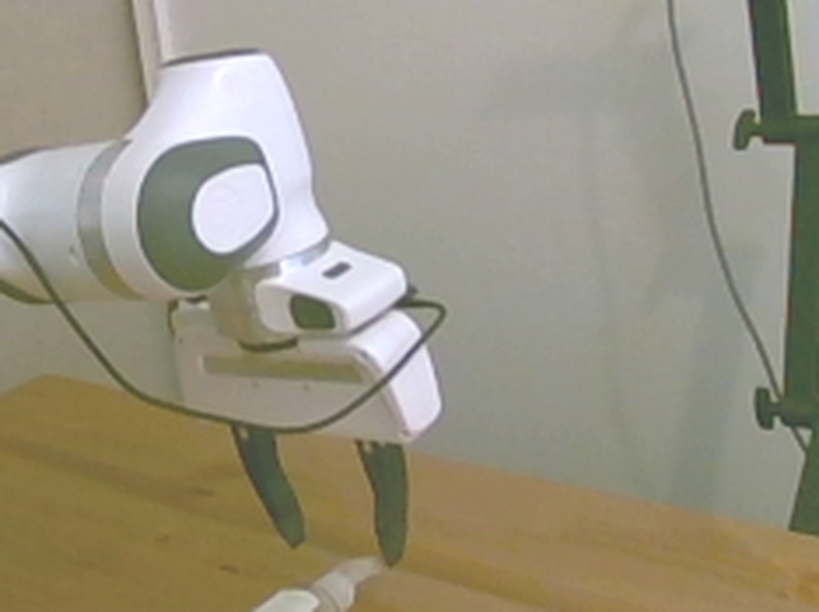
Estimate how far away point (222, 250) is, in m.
0.780
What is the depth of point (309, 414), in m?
0.891
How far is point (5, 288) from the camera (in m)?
0.849
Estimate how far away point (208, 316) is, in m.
0.944
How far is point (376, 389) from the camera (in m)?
0.844
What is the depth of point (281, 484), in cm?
95.5
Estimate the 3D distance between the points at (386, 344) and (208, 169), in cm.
15.8
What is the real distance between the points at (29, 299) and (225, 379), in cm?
15.4
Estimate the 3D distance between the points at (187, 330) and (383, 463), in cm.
16.3
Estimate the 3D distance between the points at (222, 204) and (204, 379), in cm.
20.5
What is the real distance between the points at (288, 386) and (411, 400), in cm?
9.3
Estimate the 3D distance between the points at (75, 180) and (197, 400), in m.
0.229
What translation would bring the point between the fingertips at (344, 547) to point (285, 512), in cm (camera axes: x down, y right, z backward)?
-2.0, -4.0, -1.7
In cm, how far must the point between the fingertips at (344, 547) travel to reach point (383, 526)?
5.8
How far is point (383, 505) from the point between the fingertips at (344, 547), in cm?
7.0
